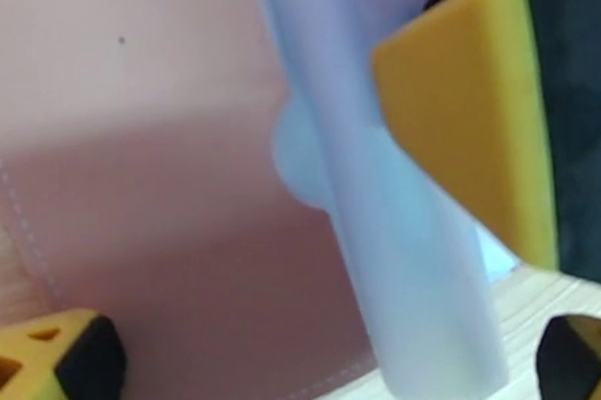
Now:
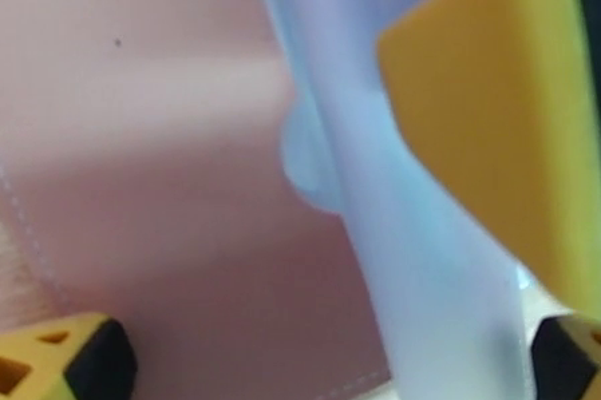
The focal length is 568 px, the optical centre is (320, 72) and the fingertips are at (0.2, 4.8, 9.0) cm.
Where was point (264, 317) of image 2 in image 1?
[247, 312]
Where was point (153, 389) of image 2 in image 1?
[143, 385]
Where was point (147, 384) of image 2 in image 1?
[137, 379]
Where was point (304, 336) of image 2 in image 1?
[287, 330]
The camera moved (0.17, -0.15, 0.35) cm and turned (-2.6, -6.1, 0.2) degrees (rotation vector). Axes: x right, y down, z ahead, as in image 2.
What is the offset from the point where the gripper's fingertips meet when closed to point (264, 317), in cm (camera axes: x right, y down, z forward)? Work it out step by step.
In image 1: (247, 312)
Lens distortion: too large to triangulate
Estimated depth ≈ 10.4 cm
Right of the camera ≈ -1.1 cm
Down from the camera ≈ 4.9 cm
From the fingertips = (right, down, depth) - fingertips = (-1.1, 4.9, 10.4) - (0.2, 4.8, 9.0) = (-1.3, 0.1, 1.4) cm
Would closing now pinch that exact spot? maybe
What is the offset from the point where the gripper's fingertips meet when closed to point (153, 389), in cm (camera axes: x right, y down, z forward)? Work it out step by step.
In image 1: (143, 385)
Lens distortion: too large to triangulate
Estimated depth ≈ 9.6 cm
Right of the camera ≈ -3.4 cm
Down from the camera ≈ 6.4 cm
From the fingertips = (right, down, depth) - fingertips = (-3.4, 6.4, 9.6) - (0.2, 4.8, 9.0) = (-3.6, 1.6, 0.6) cm
Would closing now pinch that exact spot? maybe
